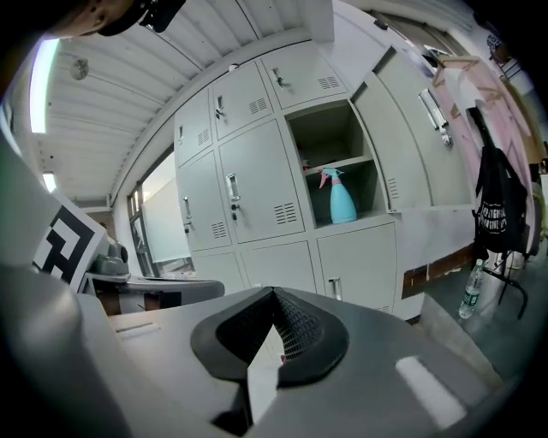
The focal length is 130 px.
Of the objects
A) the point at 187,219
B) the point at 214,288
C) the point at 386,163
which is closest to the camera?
the point at 214,288

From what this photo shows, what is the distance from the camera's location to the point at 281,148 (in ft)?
1.331

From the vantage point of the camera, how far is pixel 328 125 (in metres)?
0.489

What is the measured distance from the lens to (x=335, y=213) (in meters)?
0.402

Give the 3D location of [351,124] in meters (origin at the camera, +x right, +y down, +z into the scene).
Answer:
(0.352, -0.439, 0.461)

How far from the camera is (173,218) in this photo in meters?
1.554

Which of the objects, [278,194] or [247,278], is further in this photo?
[247,278]

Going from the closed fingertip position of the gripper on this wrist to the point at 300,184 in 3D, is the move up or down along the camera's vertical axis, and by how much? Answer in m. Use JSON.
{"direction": "up", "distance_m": 0.167}

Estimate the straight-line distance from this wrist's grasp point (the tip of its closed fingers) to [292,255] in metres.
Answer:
0.334

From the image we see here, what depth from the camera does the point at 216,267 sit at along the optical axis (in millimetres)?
535

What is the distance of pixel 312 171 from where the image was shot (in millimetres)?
435

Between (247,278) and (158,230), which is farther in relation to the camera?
(158,230)

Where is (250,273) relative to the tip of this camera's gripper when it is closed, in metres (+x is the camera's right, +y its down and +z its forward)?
(-0.088, 0.156, 0.376)

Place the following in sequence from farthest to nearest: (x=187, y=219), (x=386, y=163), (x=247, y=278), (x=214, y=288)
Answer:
(x=187, y=219), (x=247, y=278), (x=386, y=163), (x=214, y=288)

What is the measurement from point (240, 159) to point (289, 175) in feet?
0.669

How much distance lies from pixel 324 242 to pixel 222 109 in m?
0.700

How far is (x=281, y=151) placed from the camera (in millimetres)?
408

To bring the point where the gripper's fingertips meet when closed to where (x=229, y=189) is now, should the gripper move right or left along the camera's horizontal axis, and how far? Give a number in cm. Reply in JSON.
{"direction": "left", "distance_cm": 16.6}

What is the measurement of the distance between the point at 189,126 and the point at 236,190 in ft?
1.641

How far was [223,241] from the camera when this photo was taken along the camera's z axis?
0.509m

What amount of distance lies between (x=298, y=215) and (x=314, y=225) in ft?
0.204

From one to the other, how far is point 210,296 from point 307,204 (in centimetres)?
35.7

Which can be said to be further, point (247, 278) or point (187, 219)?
point (187, 219)

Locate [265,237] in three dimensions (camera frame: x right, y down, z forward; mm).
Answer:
(-31, 61, 451)

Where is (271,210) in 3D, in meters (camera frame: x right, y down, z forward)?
(-0.012, -0.034, 0.437)

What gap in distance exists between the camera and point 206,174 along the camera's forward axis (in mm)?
508

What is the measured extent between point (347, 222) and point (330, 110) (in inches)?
16.74
